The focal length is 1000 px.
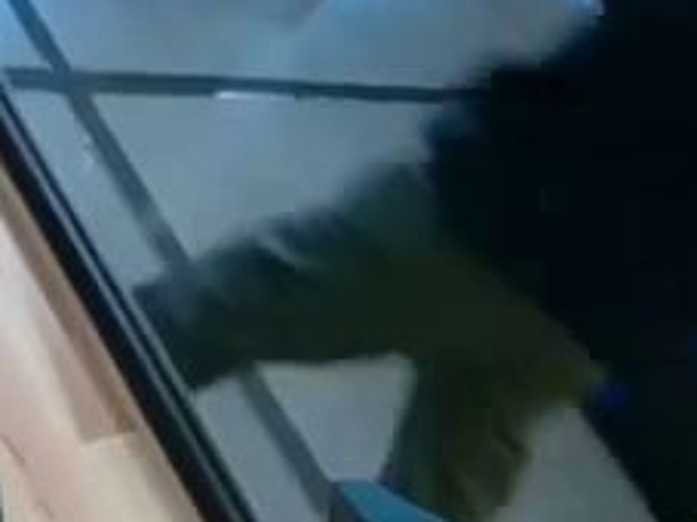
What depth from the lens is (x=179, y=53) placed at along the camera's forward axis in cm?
261.7

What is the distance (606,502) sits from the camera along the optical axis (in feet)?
8.493

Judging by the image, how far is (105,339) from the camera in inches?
21.87

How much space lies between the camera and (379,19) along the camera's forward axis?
357.6 cm

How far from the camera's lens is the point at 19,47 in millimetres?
2181

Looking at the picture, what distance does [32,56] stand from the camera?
86.28 inches

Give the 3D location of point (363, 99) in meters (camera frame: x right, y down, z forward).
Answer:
(0.027, -0.478, 3.157)

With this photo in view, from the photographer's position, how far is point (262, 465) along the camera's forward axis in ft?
6.140

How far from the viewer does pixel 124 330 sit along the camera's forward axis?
55.3 centimetres

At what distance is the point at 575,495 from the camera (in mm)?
2517

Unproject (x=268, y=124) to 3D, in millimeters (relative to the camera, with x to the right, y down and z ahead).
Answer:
(-217, -355, 2687)

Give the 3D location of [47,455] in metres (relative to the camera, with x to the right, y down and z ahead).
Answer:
(-0.149, 0.097, 0.480)
